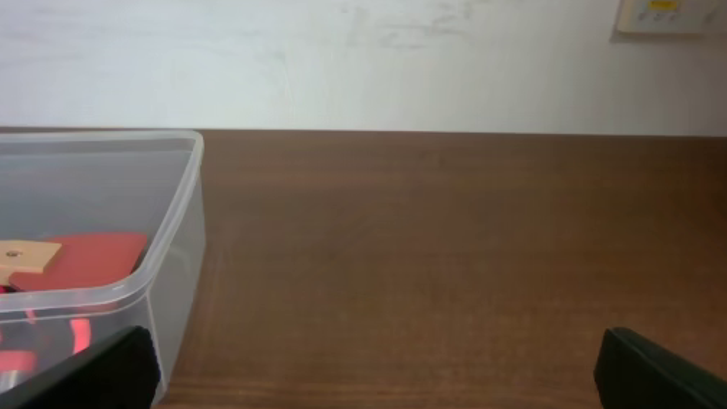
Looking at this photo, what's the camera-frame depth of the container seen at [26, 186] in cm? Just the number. 36.1
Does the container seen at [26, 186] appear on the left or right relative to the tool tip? left
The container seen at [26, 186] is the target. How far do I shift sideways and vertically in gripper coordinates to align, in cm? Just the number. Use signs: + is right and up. [-27.2, -8.4]
